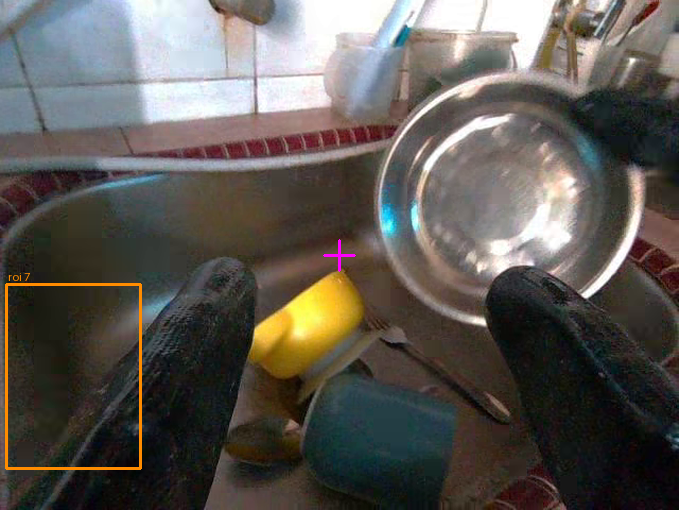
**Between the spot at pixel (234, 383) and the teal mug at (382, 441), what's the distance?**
21 centimeters.

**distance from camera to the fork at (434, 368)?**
40 centimeters.

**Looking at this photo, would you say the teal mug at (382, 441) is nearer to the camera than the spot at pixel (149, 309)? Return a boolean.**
True

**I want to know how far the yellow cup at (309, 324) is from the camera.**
32 centimeters.

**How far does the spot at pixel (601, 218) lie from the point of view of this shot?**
24 centimeters.

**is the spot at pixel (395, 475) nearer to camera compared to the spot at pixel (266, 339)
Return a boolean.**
True

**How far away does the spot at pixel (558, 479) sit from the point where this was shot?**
7 centimeters.

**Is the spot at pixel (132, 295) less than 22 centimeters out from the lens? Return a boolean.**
False

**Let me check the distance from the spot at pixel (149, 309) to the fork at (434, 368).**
27 centimeters.

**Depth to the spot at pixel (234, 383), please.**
9 centimeters.

